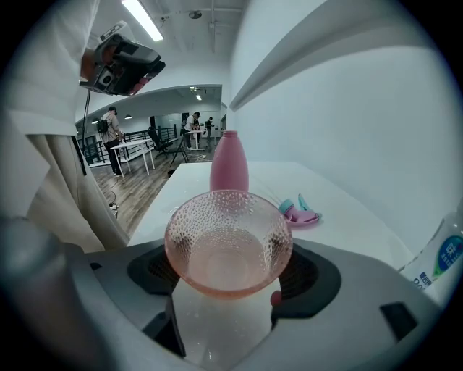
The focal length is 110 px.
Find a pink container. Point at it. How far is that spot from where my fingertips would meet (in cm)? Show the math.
Where the fingertips would meet: pixel (223, 234), depth ≈ 10.7 cm
Pink container: pixel (228, 172), depth ≈ 19.8 cm
Ahead = object depth - fingertip depth = 19.8 - 10.7 = 9.1 cm
Right of the fingertips ≈ 0.5 cm
Down from the fingertips ≈ -7.3 cm
Total distance = √(ahead² + right² + down²) = √(9.1² + 0.5² + (-7.3)²) = 11.7 cm
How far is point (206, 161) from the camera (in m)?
3.03
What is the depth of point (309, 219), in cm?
18.6
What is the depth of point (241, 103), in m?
2.07
